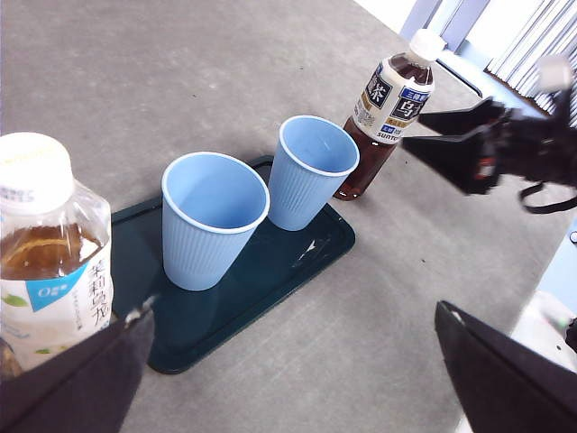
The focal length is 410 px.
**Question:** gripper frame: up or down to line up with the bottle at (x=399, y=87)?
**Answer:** up

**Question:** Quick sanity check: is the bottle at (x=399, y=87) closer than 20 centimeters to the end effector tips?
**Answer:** no

